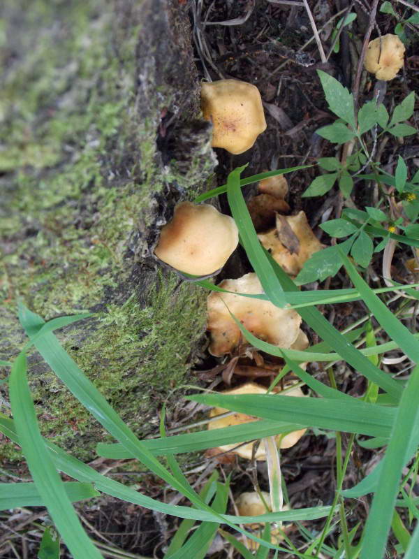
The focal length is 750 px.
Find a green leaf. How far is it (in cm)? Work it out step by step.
Pixel: (309, 412)
Edge pixels: (188, 397), (391, 420)
Size in the image = √((391 - 188)² + (420 - 397)²) = 204 px
True size ≈ 8.9 cm
Depth = focal length × true size / size in the image = 750 × 8.9 / 204 = 32.7 cm
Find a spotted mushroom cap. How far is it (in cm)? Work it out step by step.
Pixel: (248, 316)
Edge pixels: (207, 309), (299, 326)
Size in the image = √((299 - 207)² + (326 - 309)²) = 94 px
True size ≈ 5.4 cm
Depth = focal length × true size / size in the image = 750 × 5.4 / 94 = 43.1 cm
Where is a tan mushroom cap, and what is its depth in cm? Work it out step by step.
Pixel: (248, 418)
Edge pixels: (209, 416), (306, 430)
Size in the image = √((306 - 209)² + (430 - 416)²) = 98 px
True size ≈ 5.7 cm
Depth = focal length × true size / size in the image = 750 × 5.7 / 98 = 43.6 cm
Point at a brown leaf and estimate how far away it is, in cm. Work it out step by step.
Pixel: (287, 235)
Edge pixels: (276, 214), (297, 253)
Size in the image = √((297 - 276)² + (253 - 214)²) = 44 px
True size ≈ 2.6 cm
Depth = focal length × true size / size in the image = 750 × 2.6 / 44 = 44.3 cm
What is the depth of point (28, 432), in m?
0.307
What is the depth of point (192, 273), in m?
0.362
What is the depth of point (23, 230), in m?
0.299
